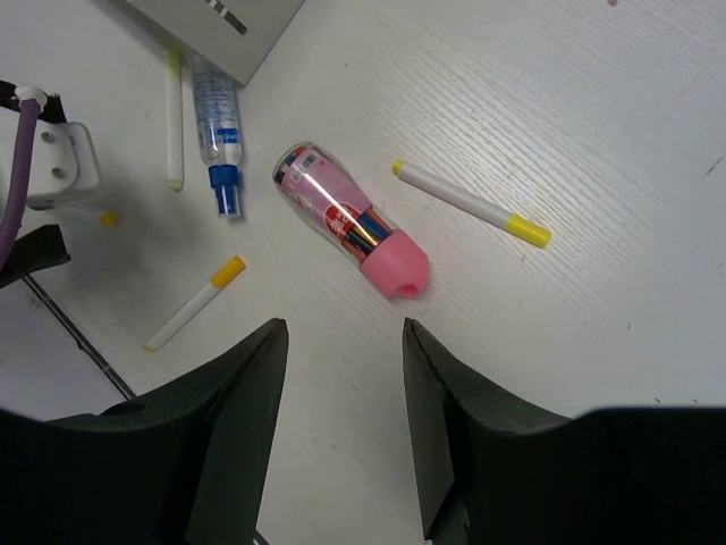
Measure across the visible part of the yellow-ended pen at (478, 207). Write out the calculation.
Physical size ≈ 12.1 cm
Endpoints: (394, 166), (548, 241)
Apparent size = √((548 - 394)² + (241 - 166)²) = 171 px
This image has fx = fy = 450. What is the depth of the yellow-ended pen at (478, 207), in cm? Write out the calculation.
Distance = focal length · physical size / apparent size = 450 · 12.1 / 171 = 31.8 cm
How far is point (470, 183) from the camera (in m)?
0.321
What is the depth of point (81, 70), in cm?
41.3
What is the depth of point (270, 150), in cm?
36.2
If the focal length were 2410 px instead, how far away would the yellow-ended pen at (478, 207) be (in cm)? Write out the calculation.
Distance = focal length · physical size / apparent size = 2410 · 12.1 / 171 = 170.5 cm
